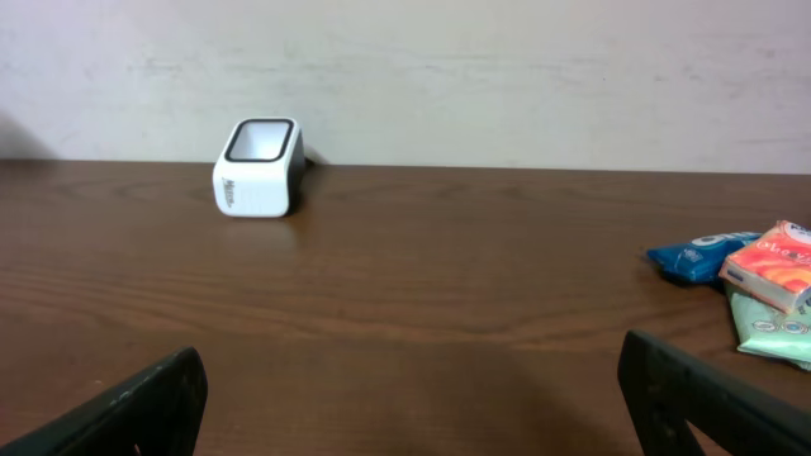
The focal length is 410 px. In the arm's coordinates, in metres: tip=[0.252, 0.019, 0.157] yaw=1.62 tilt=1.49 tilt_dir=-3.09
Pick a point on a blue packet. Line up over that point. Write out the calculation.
Blue packet: at (691, 260)
Where the gripper would land: below the image
Error right in the image ≈ 0.251 m
Error up in the image ≈ 0.233 m
Image right, in the arm's axes = (cos(yaw), sin(yaw)) = (cos(1.62), sin(1.62)) = (-0.049, 0.999)
Image up, in the arm's axes = (-sin(yaw), cos(yaw)) = (-0.999, -0.049)
Move = error right * image right + error up * image up = 0.251 * (-0.049, 0.999) + 0.233 * (-0.999, -0.049) = (-0.245, 0.239) m
New position = tip + move = (0.252, 0.019) + (-0.245, 0.239) = (0.007, 0.258) m
Length of the move = sqrt((-0.245)^2 + 0.239^2) = 0.342 m
Lined up already (within 0.02 m)? 0.342 >= 0.02, so no
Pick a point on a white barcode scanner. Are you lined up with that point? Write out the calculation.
White barcode scanner: at (260, 165)
Where the gripper would land: below the image
Error right in the image ≈ -0.161 m
Error up in the image ≈ 0.368 m
Image right, in the arm's axes = (cos(yaw), sin(yaw)) = (cos(1.62), sin(1.62)) = (-0.049, 0.999)
Image up, in the arm's axes = (-sin(yaw), cos(yaw)) = (-0.999, -0.049)
Move = error right * image right + error up * image up = -0.161 * (-0.049, 0.999) + 0.368 * (-0.999, -0.049) = (-0.360, -0.179) m
New position = tip + move = (0.252, 0.019) + (-0.360, -0.179) = (-0.108, -0.160) m
Length of the move = sqrt((-0.360)^2 + (-0.179)^2) = 0.402 m
Lined up (within 0.02 m)? 0.402 >= 0.02, so no
